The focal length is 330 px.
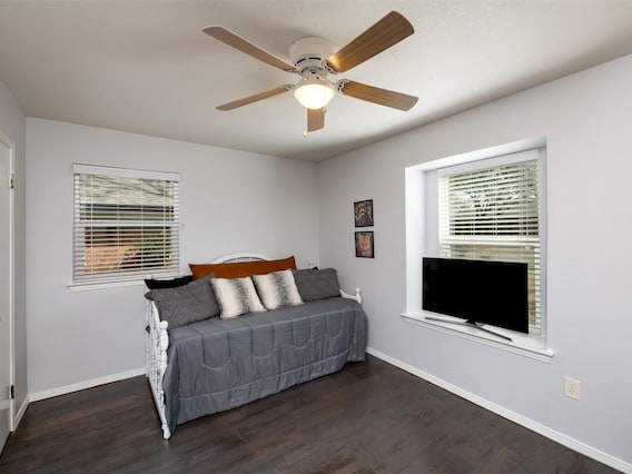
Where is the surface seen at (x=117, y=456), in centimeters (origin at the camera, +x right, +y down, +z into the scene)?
(-130, 144, 216)

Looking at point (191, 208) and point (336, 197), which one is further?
point (336, 197)

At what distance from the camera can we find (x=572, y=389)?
7.16 ft

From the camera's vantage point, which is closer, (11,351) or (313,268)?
(11,351)

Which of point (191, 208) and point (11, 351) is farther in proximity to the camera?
point (191, 208)

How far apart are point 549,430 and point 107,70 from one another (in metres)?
3.84

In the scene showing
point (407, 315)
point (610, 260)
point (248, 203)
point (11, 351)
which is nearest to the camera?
point (610, 260)

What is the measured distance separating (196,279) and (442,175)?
276 centimetres

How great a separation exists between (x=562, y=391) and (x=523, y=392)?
0.90ft

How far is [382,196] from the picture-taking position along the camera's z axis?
3678 millimetres

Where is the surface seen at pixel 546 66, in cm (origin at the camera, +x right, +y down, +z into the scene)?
(145, -107, 204)

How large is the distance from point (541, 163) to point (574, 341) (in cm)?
134

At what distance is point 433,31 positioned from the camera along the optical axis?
5.55 ft

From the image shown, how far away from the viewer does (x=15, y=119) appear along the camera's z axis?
257 cm

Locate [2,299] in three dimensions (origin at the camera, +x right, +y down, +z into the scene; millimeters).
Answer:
(-2102, 422, 2228)

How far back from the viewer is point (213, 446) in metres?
2.26

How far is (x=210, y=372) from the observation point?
2.66m

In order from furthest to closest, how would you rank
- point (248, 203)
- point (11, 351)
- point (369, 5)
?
point (248, 203), point (11, 351), point (369, 5)

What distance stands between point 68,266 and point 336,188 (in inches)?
120

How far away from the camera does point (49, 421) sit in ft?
8.46

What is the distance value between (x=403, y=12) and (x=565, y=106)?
144 cm

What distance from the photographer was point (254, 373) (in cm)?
287

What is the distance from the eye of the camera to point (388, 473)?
1988mm
